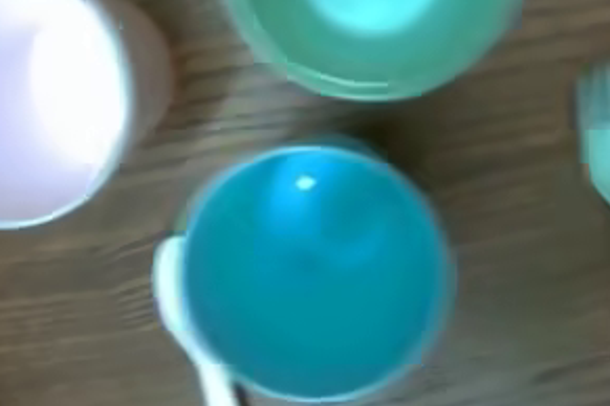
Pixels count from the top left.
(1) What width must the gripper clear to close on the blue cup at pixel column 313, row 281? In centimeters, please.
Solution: 7.4 centimeters
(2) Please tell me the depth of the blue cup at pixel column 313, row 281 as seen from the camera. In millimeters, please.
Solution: 208 millimeters
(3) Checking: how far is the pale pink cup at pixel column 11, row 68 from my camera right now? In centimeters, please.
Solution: 23.0 centimeters
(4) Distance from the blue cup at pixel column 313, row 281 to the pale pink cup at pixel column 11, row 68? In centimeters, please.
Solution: 12.6 centimeters
